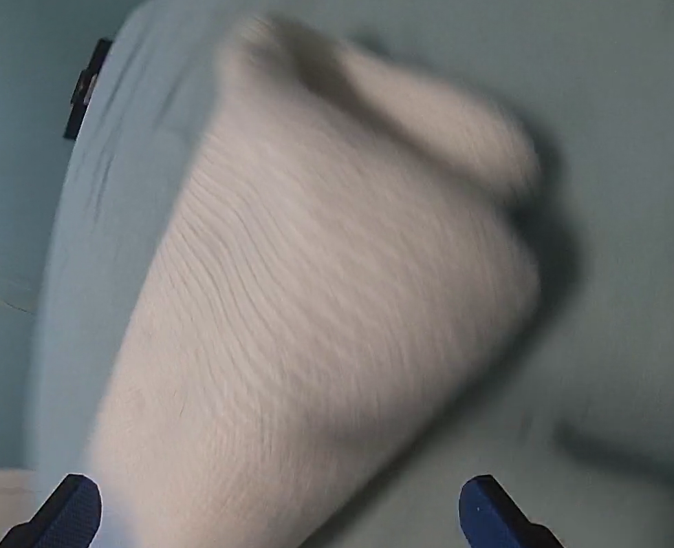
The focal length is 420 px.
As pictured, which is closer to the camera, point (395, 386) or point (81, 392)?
point (395, 386)

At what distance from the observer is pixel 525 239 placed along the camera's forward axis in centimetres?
14.1

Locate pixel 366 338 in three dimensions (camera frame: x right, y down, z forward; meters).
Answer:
(0.008, 0.017, 0.113)

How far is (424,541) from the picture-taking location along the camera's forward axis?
13.8cm

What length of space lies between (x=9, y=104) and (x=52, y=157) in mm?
330

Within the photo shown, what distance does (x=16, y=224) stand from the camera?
1.42 m

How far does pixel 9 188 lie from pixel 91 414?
156.6 centimetres

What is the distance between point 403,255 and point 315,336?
34mm

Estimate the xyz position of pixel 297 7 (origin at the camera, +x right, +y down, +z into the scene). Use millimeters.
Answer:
(-20, -193, 258)

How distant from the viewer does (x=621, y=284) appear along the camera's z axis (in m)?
0.12

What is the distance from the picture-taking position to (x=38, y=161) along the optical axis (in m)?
1.42

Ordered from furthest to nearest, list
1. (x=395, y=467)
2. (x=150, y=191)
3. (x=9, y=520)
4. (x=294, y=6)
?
1. (x=9, y=520)
2. (x=150, y=191)
3. (x=294, y=6)
4. (x=395, y=467)

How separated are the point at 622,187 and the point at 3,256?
199.4 cm

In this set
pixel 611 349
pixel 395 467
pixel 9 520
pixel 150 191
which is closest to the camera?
pixel 611 349

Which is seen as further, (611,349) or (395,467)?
(395,467)

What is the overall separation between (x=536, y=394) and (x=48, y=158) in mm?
1909

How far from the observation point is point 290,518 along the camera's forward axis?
14.0 cm

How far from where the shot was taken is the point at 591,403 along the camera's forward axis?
0.11m

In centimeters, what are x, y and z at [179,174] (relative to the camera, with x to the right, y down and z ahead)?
(-12.5, -8.6, 32.4)

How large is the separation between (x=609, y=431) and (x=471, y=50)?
0.16 meters

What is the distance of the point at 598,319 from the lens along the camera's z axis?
11.8 cm

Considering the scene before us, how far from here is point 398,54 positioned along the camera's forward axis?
0.638ft
